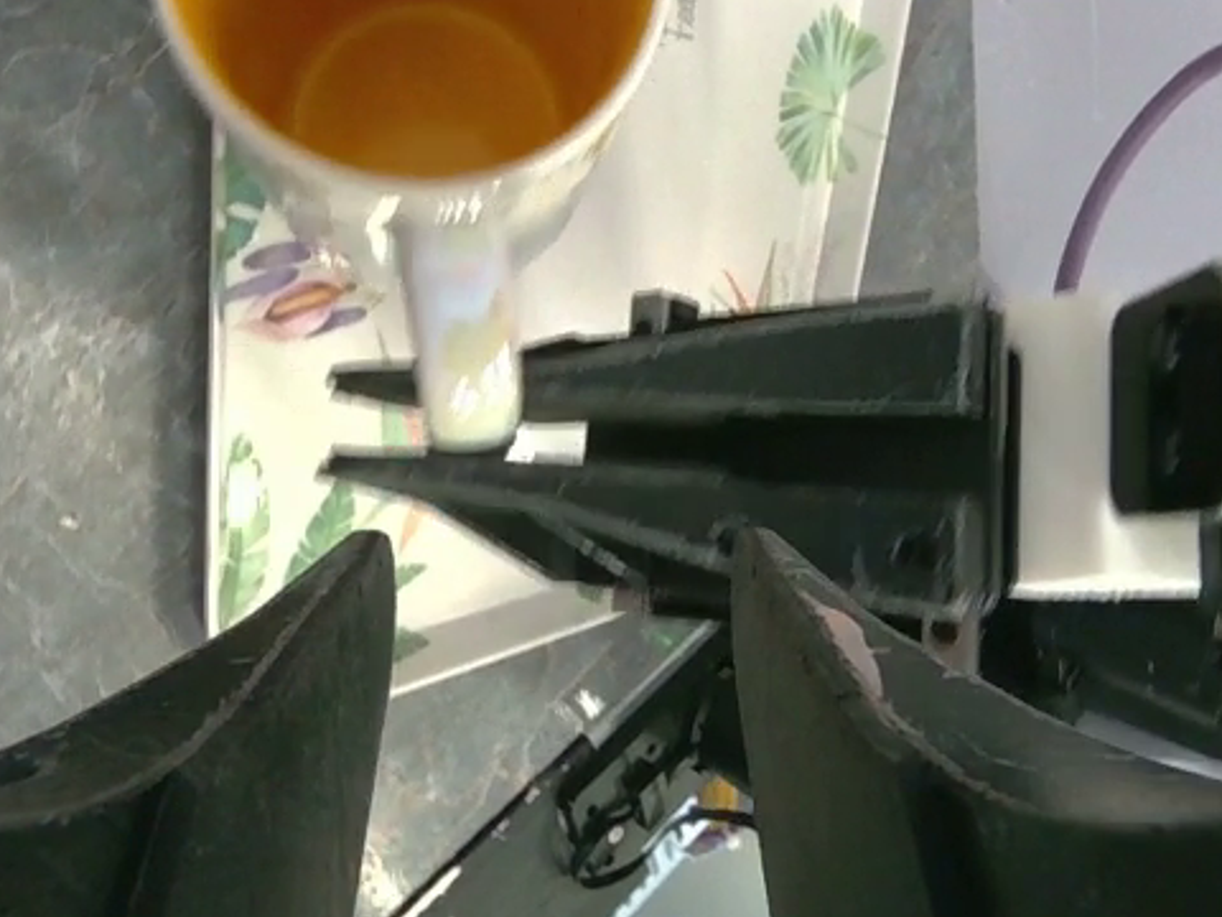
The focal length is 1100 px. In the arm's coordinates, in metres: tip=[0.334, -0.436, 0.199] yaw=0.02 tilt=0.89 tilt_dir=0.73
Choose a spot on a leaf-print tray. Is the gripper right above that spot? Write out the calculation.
Leaf-print tray: pixel (739, 164)
Going straight down, the gripper lands at: (61, 302)
Error right in the picture ≈ 0.259 m
Error up in the picture ≈ 0.011 m
Picture right, in the arm's axes = (cos(yaw), sin(yaw)) = (cos(0.02), sin(0.02)) = (1.000, 0.020)
Picture up, in the arm's axes = (-sin(yaw), cos(yaw)) = (-0.020, 1.000)
Move = error right × picture right + error up × picture up = 0.259 × (1.000, 0.020) + 0.011 × (-0.020, 1.000) = (0.259, 0.016) m
New position = tip + move = (0.334, -0.436) + (0.259, 0.016) = (0.593, -0.420) m
Distance to move = √(0.259² + 0.016²) = 0.259 m
Lined up (within 0.02 m)? 0.259 ≥ 0.02, so no
